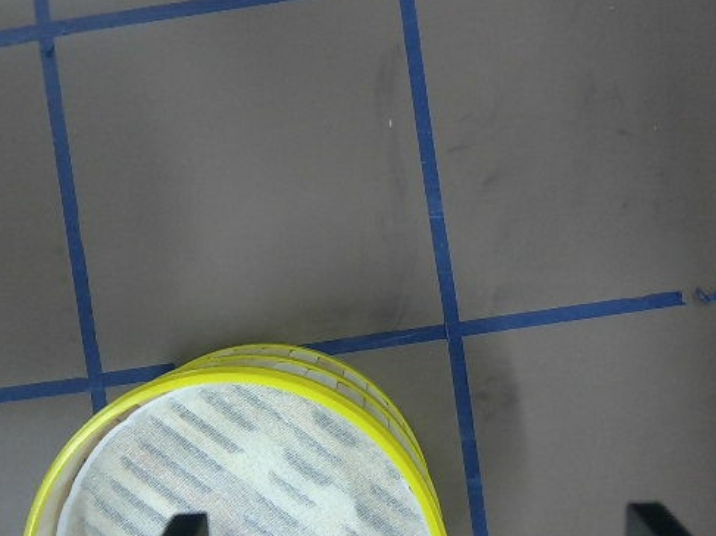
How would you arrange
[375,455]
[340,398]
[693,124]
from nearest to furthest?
[340,398] < [375,455] < [693,124]

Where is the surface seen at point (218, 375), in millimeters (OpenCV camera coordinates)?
(-70, 54, 341)

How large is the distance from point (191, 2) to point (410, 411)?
312 millimetres

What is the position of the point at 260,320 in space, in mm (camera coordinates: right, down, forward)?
(-66, 36, 461)

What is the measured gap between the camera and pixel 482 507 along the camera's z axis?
0.460m

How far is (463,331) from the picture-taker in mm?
457

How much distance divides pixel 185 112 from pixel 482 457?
0.307 meters

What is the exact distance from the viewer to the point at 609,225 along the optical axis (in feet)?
1.481

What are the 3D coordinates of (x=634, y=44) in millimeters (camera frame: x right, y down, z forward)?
(183, -148, 446)

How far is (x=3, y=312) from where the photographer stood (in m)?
0.466

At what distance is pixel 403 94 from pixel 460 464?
0.253 metres

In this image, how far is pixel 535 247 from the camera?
45.3 cm

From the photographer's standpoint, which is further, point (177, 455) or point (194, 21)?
point (194, 21)

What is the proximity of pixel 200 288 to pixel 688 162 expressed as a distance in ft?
1.106

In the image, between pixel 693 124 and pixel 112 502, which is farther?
pixel 693 124

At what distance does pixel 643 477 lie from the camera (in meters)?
0.456

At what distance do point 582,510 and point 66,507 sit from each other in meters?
0.325

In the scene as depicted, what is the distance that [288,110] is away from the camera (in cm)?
45.5

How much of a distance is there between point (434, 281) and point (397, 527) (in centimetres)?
16.1

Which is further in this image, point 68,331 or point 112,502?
point 68,331

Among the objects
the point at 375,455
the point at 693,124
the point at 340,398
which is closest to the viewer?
the point at 340,398

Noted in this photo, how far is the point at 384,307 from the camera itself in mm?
458

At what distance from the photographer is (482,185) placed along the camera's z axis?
1.487ft
